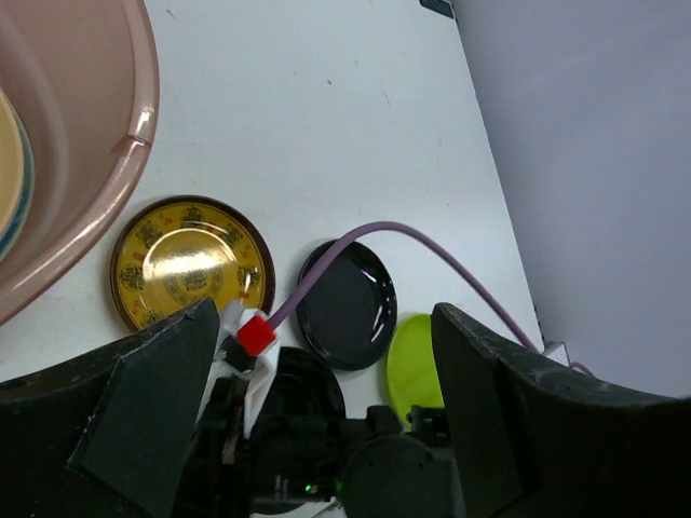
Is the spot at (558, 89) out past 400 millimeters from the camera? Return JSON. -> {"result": true}
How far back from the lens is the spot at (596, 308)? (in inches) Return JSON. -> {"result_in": 30.8}
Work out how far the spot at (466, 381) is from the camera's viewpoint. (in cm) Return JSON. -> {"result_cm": 10.4}
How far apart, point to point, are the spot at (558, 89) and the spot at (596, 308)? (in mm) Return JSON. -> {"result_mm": 409}
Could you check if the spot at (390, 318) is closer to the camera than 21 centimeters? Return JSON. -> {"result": false}
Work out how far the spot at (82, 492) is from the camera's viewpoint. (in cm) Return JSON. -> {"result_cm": 7.5}
